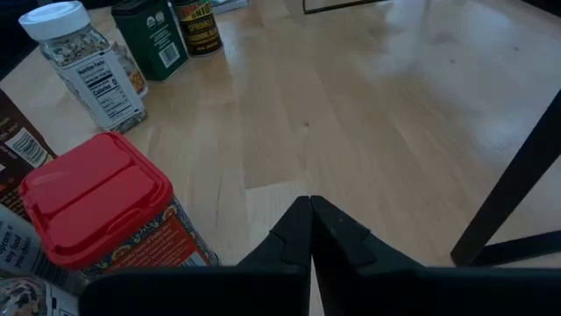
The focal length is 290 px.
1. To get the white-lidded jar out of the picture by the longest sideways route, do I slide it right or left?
Right.
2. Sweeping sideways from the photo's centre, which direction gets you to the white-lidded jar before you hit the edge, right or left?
Left.
